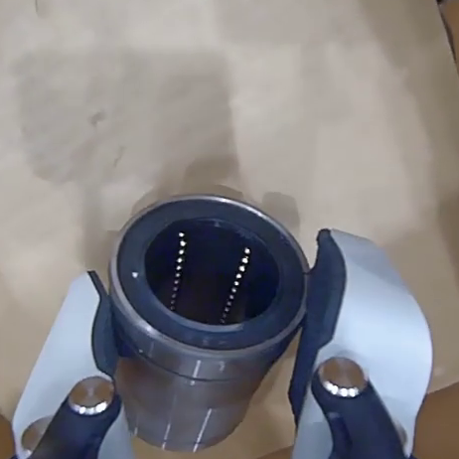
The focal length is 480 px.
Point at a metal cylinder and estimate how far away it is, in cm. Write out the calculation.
Location: (209, 278)
Edges: (208, 196), (208, 446)
Apparent size = 446 − 196 = 250 px
Physical size ≈ 7.0 cm
Depth = focal length × physical size / apparent size = 480 × 7.0 / 250 = 13.4 cm
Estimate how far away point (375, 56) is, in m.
0.146
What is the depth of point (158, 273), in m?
0.122
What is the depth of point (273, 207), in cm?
16.8
